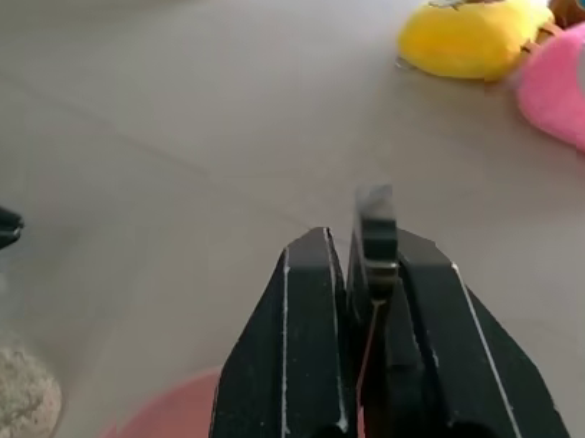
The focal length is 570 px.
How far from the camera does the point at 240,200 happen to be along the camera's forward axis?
336 mm

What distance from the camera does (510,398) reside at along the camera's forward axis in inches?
2.39

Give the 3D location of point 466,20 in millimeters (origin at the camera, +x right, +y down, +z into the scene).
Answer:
(108, -123, 348)

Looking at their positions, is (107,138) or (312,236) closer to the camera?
(312,236)

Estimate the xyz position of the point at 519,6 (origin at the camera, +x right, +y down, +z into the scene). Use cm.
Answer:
(14.1, -13.2, 34.6)

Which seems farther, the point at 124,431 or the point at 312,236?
the point at 124,431

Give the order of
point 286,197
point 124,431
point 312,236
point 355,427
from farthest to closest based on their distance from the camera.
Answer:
point 286,197 > point 124,431 > point 312,236 > point 355,427

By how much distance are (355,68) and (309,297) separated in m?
0.362

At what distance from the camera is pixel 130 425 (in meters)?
0.211

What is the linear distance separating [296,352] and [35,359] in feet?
0.822

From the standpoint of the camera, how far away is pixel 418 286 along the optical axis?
0.240ft

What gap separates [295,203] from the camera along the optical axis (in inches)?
13.11

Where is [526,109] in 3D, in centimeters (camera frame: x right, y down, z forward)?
(14.4, -6.7, 34.5)

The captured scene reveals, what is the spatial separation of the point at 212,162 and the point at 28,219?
0.112 metres

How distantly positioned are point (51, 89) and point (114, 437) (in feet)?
0.953

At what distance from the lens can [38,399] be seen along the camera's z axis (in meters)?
0.264

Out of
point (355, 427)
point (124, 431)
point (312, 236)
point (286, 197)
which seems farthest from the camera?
point (286, 197)

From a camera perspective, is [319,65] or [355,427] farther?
[319,65]

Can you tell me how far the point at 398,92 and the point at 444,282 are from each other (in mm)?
338

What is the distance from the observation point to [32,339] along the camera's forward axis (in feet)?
0.921

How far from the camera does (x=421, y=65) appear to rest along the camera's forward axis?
1.265 ft

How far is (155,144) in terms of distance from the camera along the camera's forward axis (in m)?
0.369
